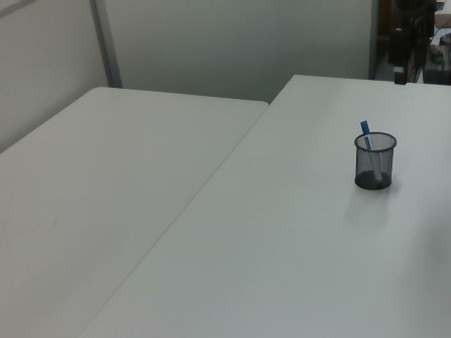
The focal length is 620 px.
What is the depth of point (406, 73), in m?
1.079
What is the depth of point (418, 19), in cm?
105.7
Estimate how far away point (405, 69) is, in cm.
107.6
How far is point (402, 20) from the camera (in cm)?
104.3
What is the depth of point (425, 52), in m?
1.137
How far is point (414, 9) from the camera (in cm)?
102.3
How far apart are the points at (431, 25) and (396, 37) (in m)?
0.131
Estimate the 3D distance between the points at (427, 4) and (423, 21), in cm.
5.7
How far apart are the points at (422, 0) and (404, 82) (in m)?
0.138
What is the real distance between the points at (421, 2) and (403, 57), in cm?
8.9
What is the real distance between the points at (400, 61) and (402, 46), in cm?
2.4
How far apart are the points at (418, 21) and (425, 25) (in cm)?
1.9
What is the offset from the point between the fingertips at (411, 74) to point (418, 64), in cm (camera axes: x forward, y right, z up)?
2.7, 2.0, 2.6
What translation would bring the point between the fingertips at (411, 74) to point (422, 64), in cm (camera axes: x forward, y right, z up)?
2.3, 2.7, 2.5
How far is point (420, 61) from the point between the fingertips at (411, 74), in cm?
4.4
